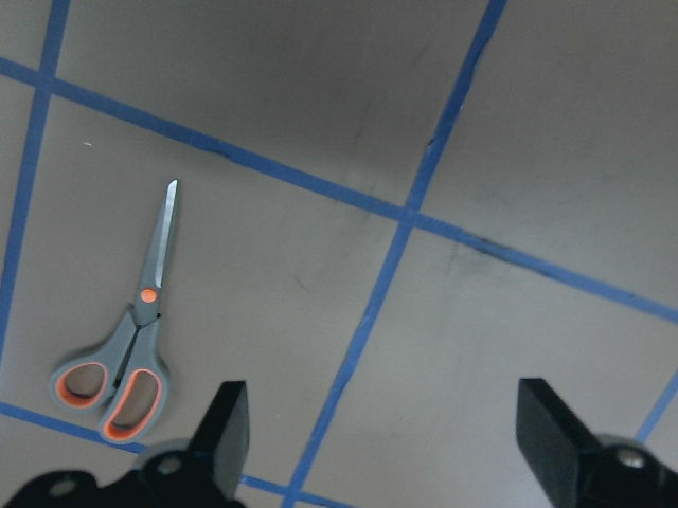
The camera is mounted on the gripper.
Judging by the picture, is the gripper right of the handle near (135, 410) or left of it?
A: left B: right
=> B
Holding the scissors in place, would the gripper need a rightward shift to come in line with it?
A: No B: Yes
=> A
